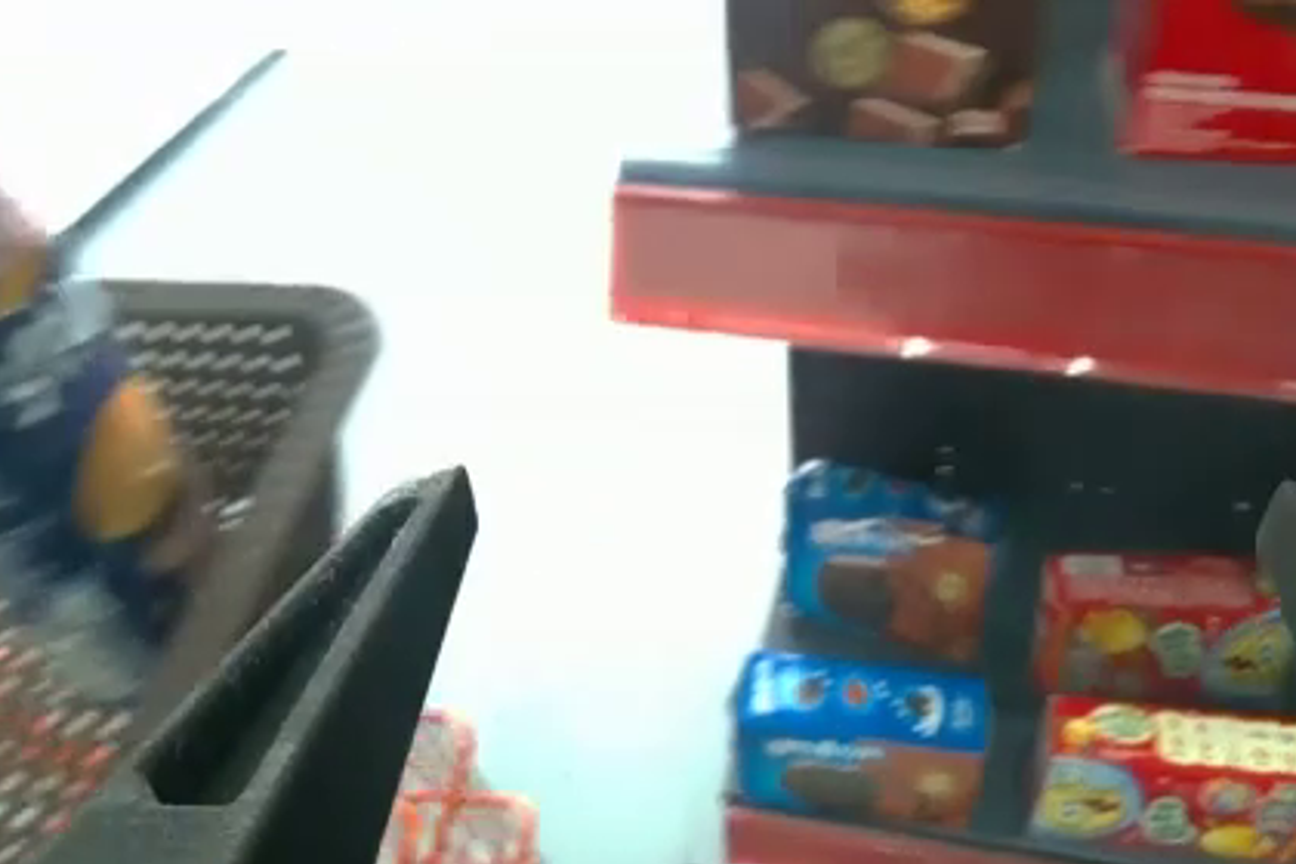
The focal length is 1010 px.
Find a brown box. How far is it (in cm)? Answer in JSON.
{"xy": [887, 72], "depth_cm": 28.1}
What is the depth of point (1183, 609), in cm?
60.3
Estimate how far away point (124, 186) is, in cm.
205.2
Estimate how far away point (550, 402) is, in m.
1.639
